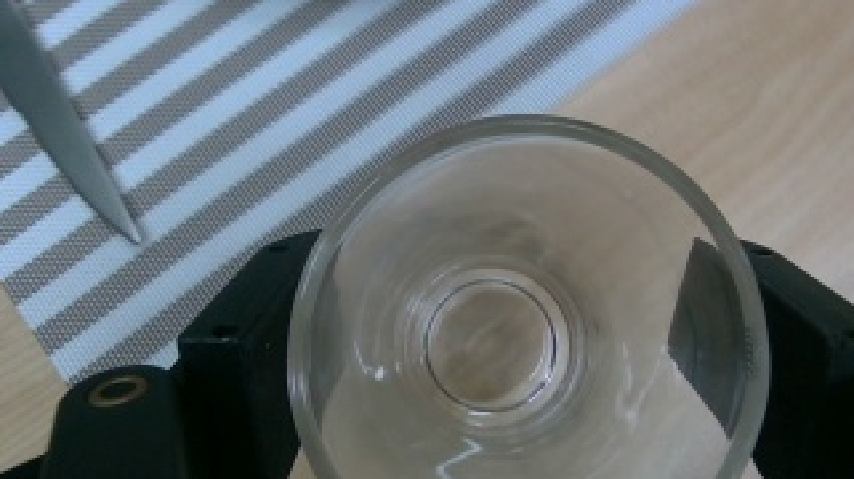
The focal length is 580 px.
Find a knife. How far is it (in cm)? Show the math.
Location: (46, 94)
Edges: (13, 104), (60, 80)
Apparent size = √((60 - 13)² + (104 - 80)²) = 53 px
True size ≈ 2.0 cm
Distance from the camera = focal length × true size / apparent size = 580 × 2.0 / 53 = 21.9 cm
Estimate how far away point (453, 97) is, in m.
0.22
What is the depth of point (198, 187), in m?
0.21
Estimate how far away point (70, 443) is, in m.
0.06
